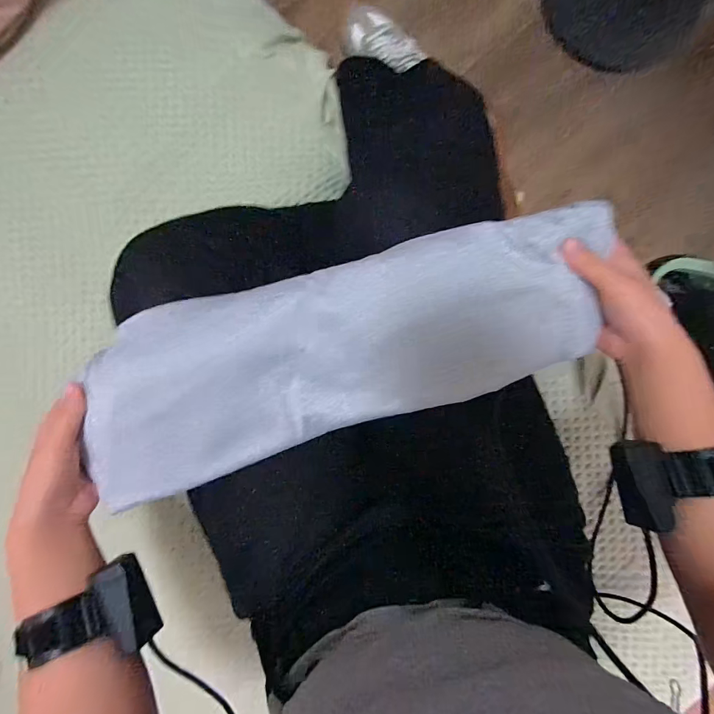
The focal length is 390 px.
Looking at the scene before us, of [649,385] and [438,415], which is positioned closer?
[649,385]

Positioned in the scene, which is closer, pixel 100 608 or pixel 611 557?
pixel 100 608

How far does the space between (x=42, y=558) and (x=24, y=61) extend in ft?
1.814

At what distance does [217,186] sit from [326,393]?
1.026ft

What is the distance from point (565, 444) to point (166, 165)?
603 mm

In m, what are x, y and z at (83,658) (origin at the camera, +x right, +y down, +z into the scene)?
(-0.209, 0.231, 0.295)

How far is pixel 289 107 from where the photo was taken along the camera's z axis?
482 millimetres

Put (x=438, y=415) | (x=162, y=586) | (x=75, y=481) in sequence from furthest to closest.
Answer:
(x=162, y=586)
(x=438, y=415)
(x=75, y=481)

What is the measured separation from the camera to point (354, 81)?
1.712 feet

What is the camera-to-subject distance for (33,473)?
0.311 m

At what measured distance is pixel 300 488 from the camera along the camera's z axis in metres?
0.390

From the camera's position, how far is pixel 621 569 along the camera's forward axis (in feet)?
1.572

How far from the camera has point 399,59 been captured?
1.926 feet

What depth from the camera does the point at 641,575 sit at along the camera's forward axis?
0.467 metres

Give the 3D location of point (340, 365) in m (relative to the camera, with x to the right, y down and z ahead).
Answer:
(-0.014, 0.007, 0.339)

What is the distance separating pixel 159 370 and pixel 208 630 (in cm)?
37.9

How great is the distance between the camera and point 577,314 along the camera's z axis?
340 mm

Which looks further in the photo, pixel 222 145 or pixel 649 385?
pixel 222 145

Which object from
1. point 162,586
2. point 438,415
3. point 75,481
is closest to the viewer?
point 75,481

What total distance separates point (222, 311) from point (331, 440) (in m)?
0.177

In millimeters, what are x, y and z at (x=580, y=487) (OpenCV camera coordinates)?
(280, 163, 484)

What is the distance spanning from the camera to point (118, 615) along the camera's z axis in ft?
0.997

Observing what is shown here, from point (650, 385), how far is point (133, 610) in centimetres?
46.5
